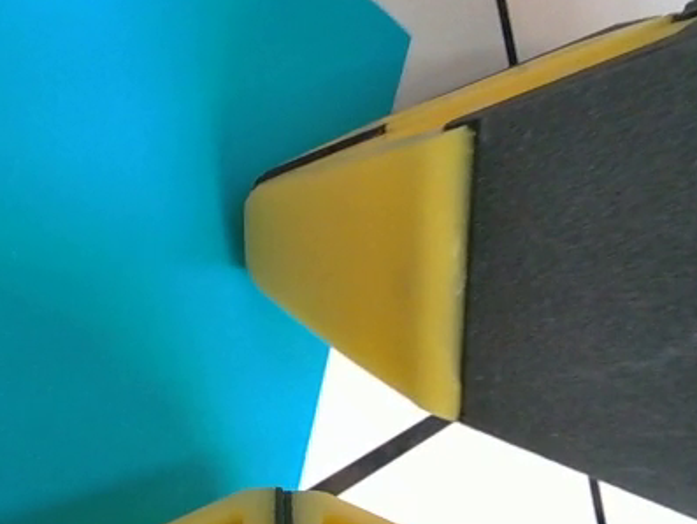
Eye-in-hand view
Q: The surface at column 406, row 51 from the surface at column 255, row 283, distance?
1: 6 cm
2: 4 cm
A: 1
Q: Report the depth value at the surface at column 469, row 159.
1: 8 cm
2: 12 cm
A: 1
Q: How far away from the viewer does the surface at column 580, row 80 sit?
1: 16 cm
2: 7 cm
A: 2
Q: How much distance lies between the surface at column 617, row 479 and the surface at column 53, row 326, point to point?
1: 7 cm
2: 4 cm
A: 1
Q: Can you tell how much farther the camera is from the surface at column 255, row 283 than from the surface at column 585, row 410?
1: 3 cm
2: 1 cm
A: 1
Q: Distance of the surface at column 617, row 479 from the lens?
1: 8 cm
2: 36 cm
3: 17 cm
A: 1
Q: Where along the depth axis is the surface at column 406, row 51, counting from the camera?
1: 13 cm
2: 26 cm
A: 1
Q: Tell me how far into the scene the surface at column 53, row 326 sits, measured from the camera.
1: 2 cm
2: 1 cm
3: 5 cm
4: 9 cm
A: 4
